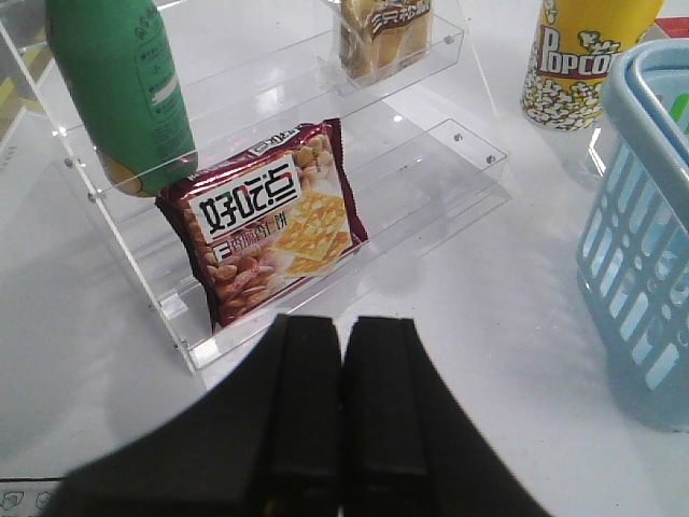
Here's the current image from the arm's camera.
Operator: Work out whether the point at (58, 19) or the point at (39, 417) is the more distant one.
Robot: the point at (39, 417)
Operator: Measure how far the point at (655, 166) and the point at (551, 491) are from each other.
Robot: around 0.215 m
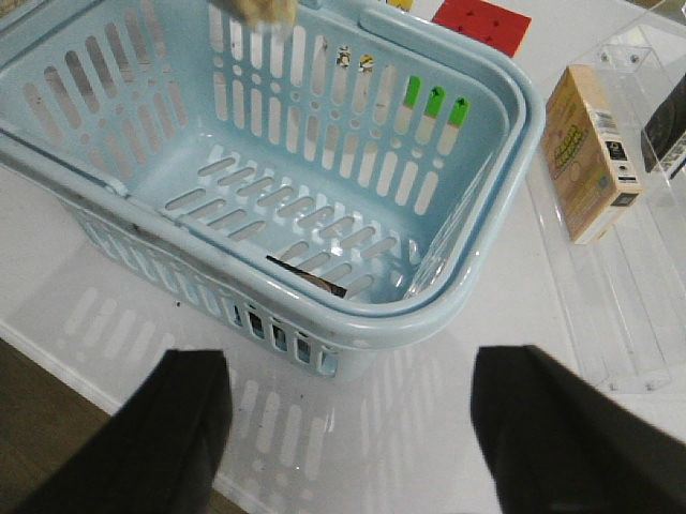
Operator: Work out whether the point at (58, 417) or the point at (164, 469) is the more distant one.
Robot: the point at (58, 417)
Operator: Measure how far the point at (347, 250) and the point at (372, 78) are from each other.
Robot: around 0.150 m
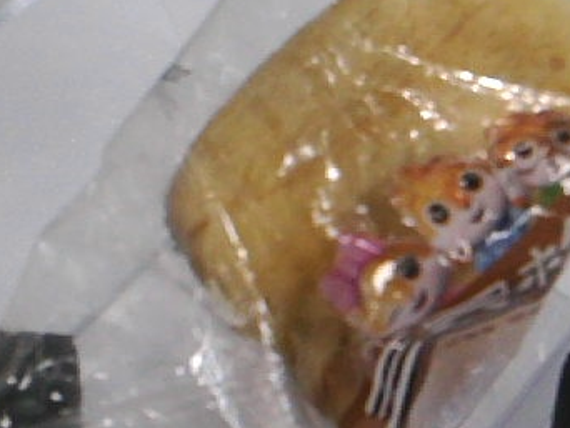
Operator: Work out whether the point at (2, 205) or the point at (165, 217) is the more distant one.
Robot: the point at (2, 205)
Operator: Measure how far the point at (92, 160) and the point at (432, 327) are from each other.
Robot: around 0.285 m
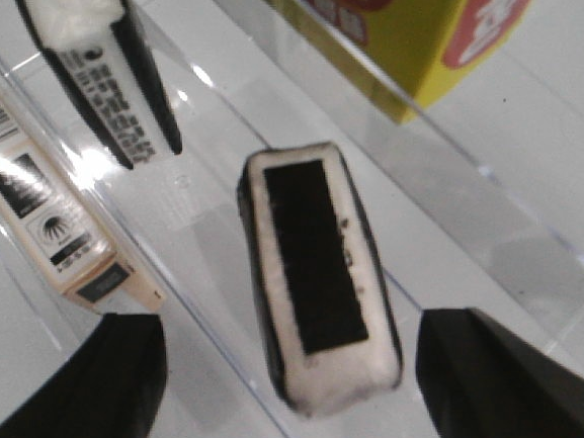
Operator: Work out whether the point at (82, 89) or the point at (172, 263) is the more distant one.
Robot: the point at (172, 263)
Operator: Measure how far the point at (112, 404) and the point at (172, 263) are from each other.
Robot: around 0.181 m
